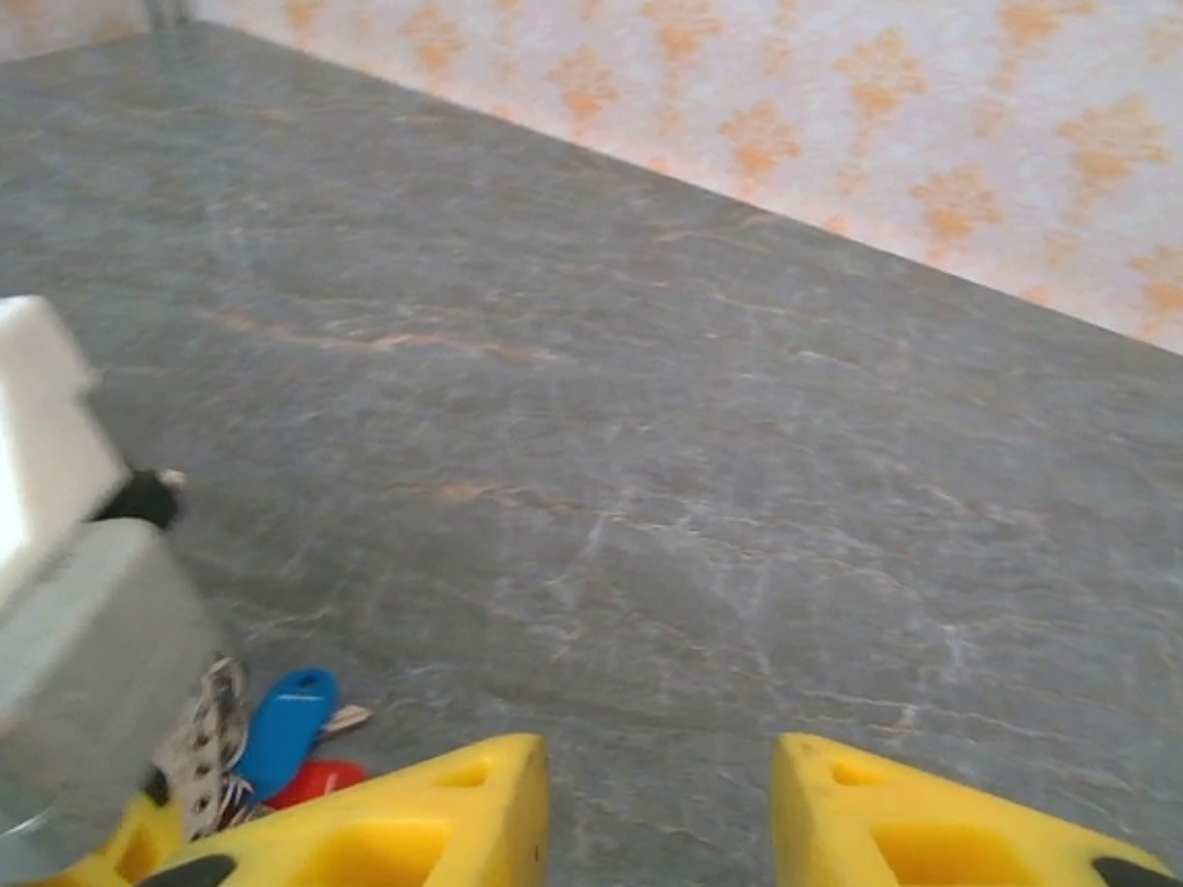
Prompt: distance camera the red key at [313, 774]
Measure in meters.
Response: 0.240 m

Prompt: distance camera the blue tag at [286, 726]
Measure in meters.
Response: 0.244 m

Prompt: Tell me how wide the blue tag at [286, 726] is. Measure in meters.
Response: 0.020 m

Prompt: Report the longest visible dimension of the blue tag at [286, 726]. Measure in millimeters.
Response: 38 mm

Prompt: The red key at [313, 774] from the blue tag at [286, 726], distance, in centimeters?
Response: 1.7 cm

